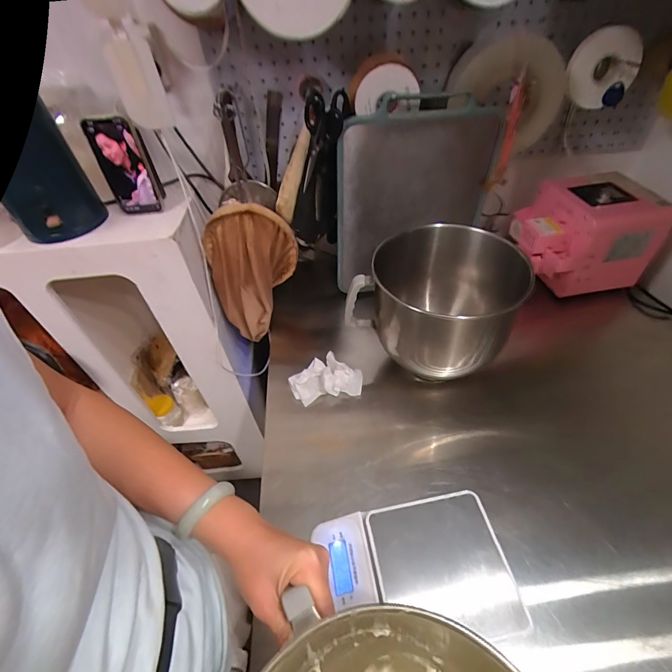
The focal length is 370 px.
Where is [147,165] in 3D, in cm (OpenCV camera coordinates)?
(-34.4, -31.1, 66.7)

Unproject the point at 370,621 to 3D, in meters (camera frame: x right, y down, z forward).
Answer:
(0.031, 0.261, 0.335)

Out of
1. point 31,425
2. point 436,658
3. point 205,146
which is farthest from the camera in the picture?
point 205,146

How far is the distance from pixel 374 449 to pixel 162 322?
2.628 feet

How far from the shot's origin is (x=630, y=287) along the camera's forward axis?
2.517 feet

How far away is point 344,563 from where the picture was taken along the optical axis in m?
0.450

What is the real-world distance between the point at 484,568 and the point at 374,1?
0.857 m

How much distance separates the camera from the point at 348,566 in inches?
17.58

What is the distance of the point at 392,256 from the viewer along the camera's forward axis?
0.679 metres

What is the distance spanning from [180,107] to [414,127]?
496 mm

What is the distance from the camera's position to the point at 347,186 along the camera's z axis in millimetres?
677

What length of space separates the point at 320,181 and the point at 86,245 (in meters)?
0.444

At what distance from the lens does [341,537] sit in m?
0.467

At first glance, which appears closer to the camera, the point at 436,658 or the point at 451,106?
the point at 436,658

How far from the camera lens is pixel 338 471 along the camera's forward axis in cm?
131.1

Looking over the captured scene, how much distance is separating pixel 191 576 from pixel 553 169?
0.961m

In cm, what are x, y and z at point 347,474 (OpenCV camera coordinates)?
(4.2, 49.3, 130.2)

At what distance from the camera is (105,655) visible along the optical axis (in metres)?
0.224

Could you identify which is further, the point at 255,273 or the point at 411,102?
the point at 255,273

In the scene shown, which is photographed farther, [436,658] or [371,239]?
[371,239]

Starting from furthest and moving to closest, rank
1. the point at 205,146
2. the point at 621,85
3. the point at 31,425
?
the point at 205,146 → the point at 621,85 → the point at 31,425

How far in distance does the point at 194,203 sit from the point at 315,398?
48.6 centimetres

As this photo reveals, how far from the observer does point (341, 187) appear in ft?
2.229
